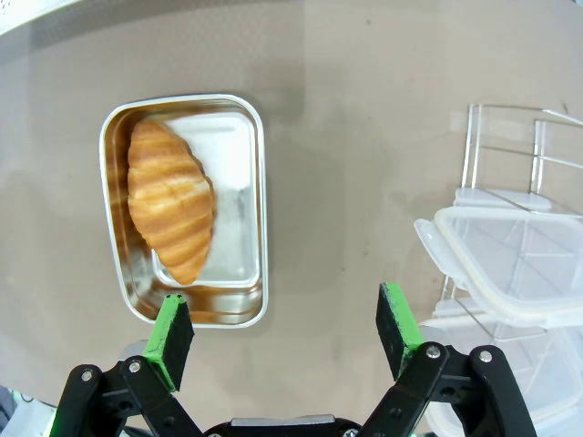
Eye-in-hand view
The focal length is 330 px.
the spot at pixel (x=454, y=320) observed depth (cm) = 30.9
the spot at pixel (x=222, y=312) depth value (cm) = 31.4
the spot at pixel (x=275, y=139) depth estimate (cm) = 27.8
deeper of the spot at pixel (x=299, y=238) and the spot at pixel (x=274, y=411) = spot at pixel (x=274, y=411)
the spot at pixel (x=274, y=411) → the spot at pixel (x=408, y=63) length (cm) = 39.6
